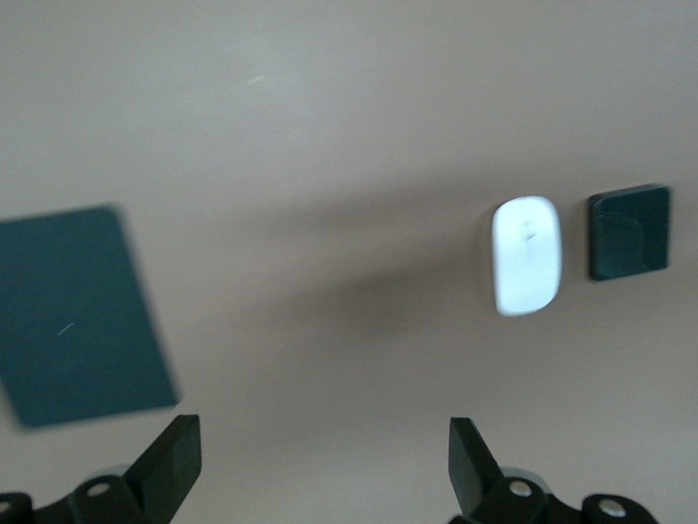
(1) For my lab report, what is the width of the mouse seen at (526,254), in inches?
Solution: It's about 3 inches across.
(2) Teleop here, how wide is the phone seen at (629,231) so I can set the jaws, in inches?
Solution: Somewhere near 3 inches.
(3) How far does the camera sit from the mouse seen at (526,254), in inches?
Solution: Looks like 16 inches.
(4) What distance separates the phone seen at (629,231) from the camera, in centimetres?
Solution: Roughly 40 centimetres from the viewpoint.
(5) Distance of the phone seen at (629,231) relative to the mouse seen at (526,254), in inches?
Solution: My estimate is 4 inches.
